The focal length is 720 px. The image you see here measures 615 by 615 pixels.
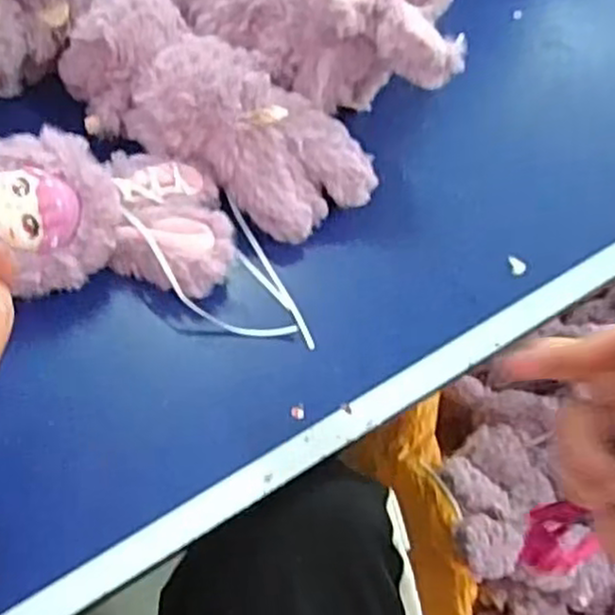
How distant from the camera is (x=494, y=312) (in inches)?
20.73

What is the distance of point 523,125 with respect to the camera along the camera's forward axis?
2.234 feet

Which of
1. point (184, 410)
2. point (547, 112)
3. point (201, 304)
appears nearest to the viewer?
point (184, 410)

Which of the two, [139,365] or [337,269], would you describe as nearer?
[139,365]

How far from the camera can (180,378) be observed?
437 mm

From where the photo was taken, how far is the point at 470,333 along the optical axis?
1.678ft

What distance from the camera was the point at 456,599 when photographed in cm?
74.4

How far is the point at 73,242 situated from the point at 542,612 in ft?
2.133

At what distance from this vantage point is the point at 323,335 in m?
0.482

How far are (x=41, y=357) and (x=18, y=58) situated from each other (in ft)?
0.774

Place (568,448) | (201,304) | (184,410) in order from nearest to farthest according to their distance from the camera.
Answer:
(568,448), (184,410), (201,304)

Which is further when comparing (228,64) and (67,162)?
(228,64)

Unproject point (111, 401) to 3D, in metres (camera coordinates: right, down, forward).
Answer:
(-0.119, 0.057, 0.419)

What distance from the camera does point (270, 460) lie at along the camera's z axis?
16.68 inches

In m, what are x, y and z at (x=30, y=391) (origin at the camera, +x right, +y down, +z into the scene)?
(-0.163, 0.049, 0.400)

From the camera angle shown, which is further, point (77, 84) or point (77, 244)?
point (77, 84)

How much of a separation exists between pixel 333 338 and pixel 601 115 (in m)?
0.332

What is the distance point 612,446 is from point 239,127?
0.955 feet

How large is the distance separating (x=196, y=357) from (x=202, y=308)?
4.0cm

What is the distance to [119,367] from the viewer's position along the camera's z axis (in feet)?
1.414

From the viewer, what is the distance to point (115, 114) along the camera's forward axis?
1.674ft

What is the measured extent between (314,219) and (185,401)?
0.521ft

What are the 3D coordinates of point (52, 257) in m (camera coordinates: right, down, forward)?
(-0.156, -0.031, 0.426)
